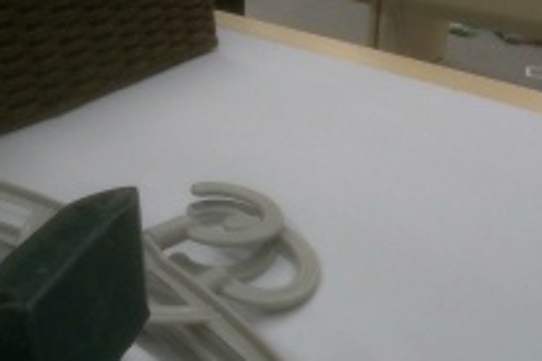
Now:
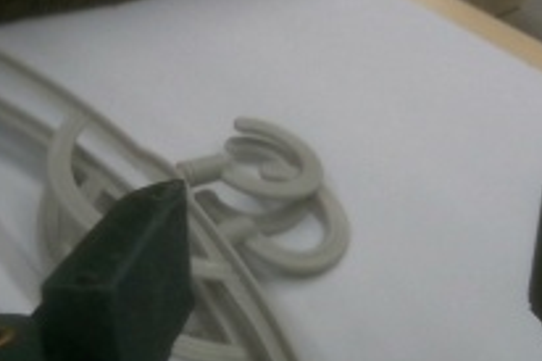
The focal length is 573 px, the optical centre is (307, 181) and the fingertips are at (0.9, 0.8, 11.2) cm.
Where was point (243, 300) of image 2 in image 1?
[229, 335]
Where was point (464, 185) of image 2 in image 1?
[421, 203]
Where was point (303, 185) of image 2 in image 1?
[266, 229]
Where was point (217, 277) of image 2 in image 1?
[198, 320]
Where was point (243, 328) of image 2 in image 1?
out of view
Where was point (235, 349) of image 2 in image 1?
out of view
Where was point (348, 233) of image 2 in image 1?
[319, 264]
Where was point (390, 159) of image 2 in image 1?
[345, 193]
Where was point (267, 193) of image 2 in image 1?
[232, 241]
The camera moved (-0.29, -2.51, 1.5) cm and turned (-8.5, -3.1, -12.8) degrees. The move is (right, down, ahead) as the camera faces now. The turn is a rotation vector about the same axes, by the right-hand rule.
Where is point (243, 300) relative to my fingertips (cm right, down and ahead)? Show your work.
Same point in image 1: (229, 335)
Lens distortion: small
With the camera's turn undone = (229, 335) rotated by (8.5, 3.1, 12.8) degrees = (240, 230)
Shift in y = 230 − 300 = -70 px
Pixels from centre = 230 − 181 = 49 px
Depth = (focal length × move down − pixels from centre × move ahead) ÷ shift = (573 × (-2.51) − 49 × 1.5) ÷ (-70) = (-1438.23 − 73.5) ÷ (-70) = -1511.73 ÷ (-70) = 21.6 cm
Right of the camera = (x − centre x) × depth ÷ focal length = (243 − 307) × 21.6 ÷ 573 = -2.4 cm
Down from the camera = (y − centre y) × depth ÷ focal length = (300 − 181) × 21.6 ÷ 573 = 4.5 cm
From the fingertips = (right, down, depth) − fingertips = (-2.4, 4.5, 21.6) − (0.9, 0.8, 11.2) = (-3.3, 3.7, 10.4) cm
Between the fingers? no
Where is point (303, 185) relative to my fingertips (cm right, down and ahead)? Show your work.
Same point in image 1: (266, 229)
Lens distortion: small
With the camera's turn undone = (266, 229) rotated by (8.5, 3.1, 12.8) degrees = (297, 138)
Shift in y = 138 − 185 = -47 px
Pixels from centre = 138 − 181 = -43 px
Depth = (focal length × move down − pixels from centre × move ahead) ÷ shift = (573 × (-2.51) − (-43) × 1.5) ÷ (-47) = (-1438.23 − (-64.5)) ÷ (-47) = -1373.73 ÷ (-47) = 29.2 cm
Right of the camera = (x − centre x) × depth ÷ focal length = (303 − 307) × 29.2 ÷ 573 = -0.2 cm
Down from the camera = (y − centre y) × depth ÷ focal length = (185 − 181) × 29.2 ÷ 573 = 0.2 cm
From the fingertips = (right, down, depth) − fingertips = (-0.2, 0.2, 29.2) − (0.9, 0.8, 11.2) = (-1.1, -0.6, 18.0) cm
Between the fingers? no
